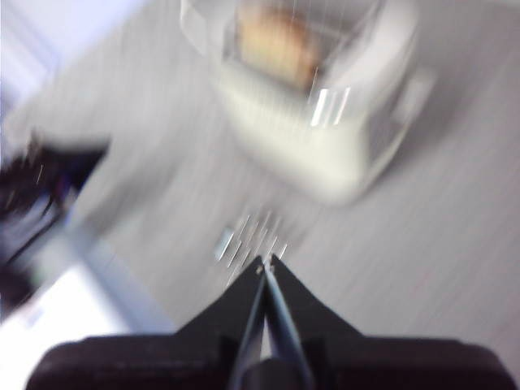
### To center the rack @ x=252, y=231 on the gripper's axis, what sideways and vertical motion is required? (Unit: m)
It's 0.021 m left and 0.174 m down.

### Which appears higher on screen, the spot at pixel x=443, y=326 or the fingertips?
In the photo, the fingertips appear higher than the spot at pixel x=443, y=326.

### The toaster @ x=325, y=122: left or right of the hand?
It's right for the toaster @ x=325, y=122.

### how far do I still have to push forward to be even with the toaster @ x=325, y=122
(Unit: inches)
About 11.6 in, forward only.

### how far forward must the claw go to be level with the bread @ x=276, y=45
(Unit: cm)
Around 36.9 cm to go.

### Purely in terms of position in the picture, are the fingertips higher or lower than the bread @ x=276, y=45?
In the picture, the fingertips appear lower than the bread @ x=276, y=45.

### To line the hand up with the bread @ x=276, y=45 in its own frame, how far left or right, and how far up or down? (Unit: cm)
Shift 1.2 cm right and 7.8 cm up.

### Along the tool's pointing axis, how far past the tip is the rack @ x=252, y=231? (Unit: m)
Looks like 0.376 m.

